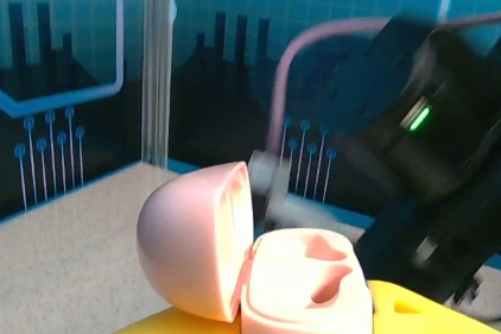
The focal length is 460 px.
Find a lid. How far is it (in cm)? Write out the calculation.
Position in the image: (196, 220)
Edge pixels: (195, 171), (195, 314)
Apparent span = 314 − 171 = 143 px
Physical span ≈ 2.3 cm
Depth = focal length × physical span ÷ apparent span = 460 × 2.3 ÷ 143 = 7.4 cm
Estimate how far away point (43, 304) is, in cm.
50.3
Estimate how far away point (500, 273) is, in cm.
67.0
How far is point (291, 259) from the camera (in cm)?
8.1
